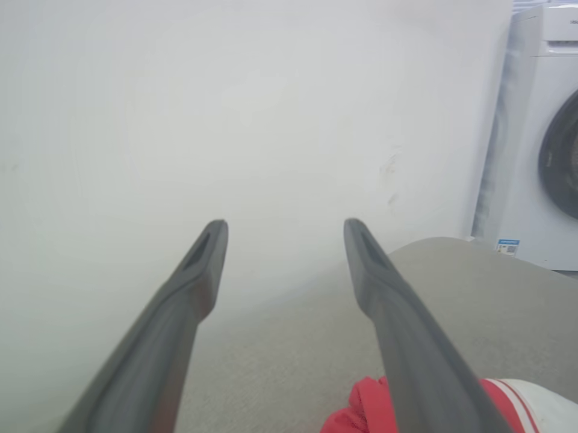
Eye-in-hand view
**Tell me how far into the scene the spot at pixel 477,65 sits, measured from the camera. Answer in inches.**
28.2 inches

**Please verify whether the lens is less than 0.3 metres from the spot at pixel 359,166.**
No

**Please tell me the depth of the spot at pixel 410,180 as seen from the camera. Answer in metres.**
0.711 metres

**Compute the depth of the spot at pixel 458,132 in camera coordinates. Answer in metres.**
0.752 metres

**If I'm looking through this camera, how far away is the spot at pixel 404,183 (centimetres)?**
70.5 centimetres

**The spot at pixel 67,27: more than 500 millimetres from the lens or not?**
No

